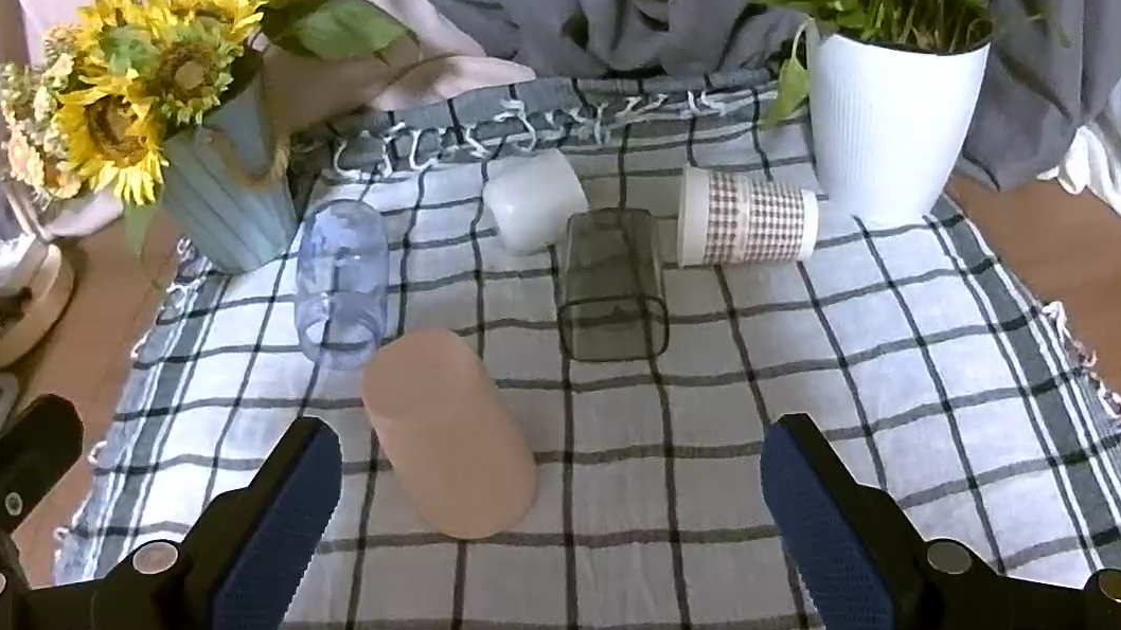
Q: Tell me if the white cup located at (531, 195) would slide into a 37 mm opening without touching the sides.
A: No
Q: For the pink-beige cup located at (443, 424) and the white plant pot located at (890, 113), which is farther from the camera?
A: Between the pink-beige cup located at (443, 424) and the white plant pot located at (890, 113), the one lying at greater depth is the white plant pot.
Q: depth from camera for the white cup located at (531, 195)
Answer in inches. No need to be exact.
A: The camera is separated from the white cup located at (531, 195) by 18 in.
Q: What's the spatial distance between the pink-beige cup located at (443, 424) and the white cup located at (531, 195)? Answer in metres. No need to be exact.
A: The pink-beige cup located at (443, 424) and the white cup located at (531, 195) are 0.23 m apart.
